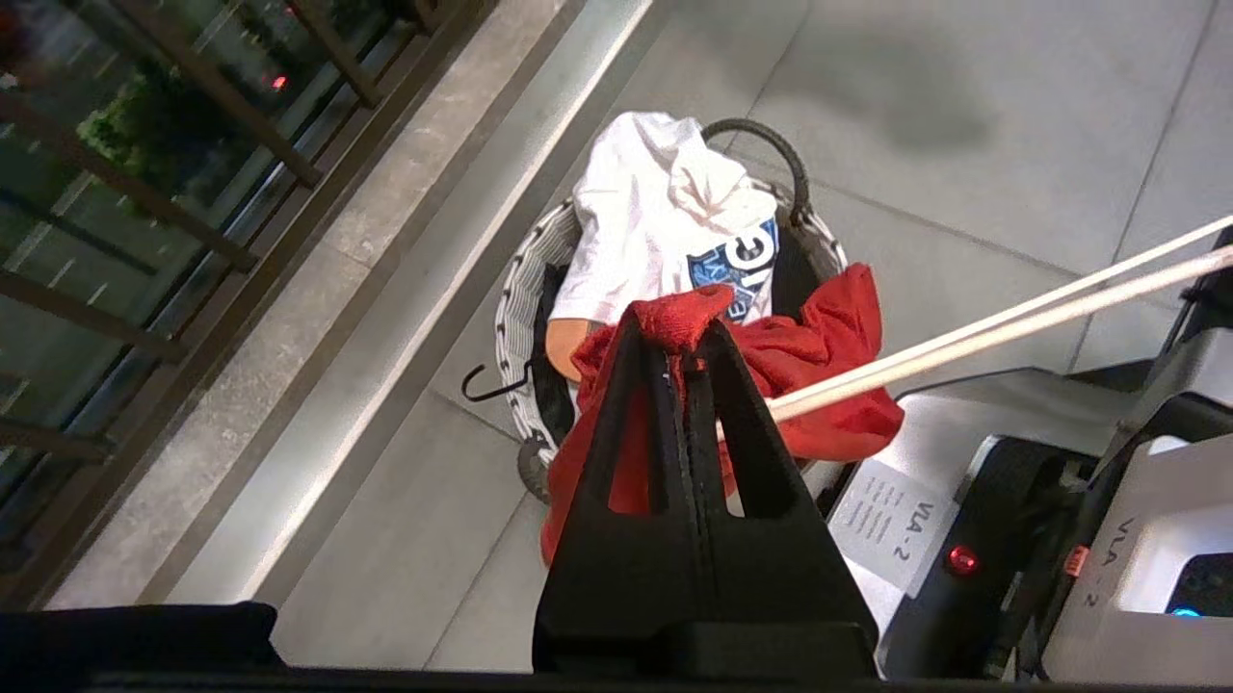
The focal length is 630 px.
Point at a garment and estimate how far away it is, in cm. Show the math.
Location: (669, 205)
Opposite edges: (576, 211), (778, 238)
Span in pixels = sqrt((778 - 576)^2 + (238 - 211)^2) = 204 px
Real span: about 21.3 cm
Distance = focal length * real span / span in pixels = 630 * 21.3 / 204 = 65.8 cm
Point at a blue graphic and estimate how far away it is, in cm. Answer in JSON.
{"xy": [738, 263], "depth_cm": 63.3}
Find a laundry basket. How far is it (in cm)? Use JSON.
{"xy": [811, 261], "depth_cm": 65.7}
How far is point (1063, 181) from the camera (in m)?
0.981
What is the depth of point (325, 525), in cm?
95.7
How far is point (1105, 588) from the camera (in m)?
0.370
